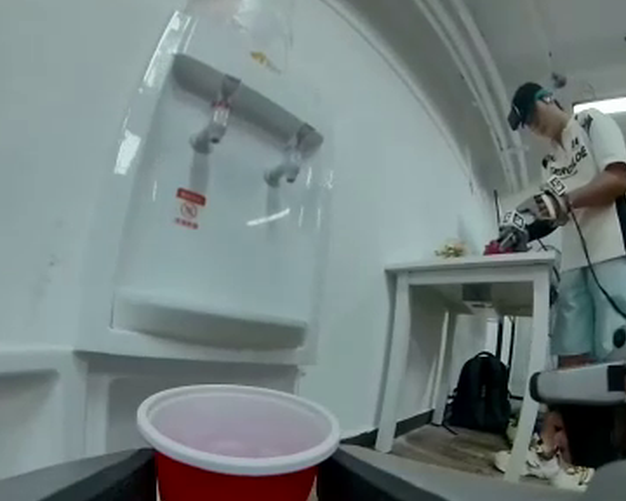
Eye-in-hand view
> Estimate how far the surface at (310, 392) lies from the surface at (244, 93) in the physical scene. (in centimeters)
73.9 cm
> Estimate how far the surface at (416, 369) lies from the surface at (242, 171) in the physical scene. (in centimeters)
134.5 cm
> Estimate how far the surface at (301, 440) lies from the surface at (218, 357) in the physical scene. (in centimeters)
17.2 cm
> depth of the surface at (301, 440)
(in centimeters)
9.3 cm
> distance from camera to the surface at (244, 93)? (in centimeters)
33.6 cm
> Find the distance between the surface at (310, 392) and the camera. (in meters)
0.712 m
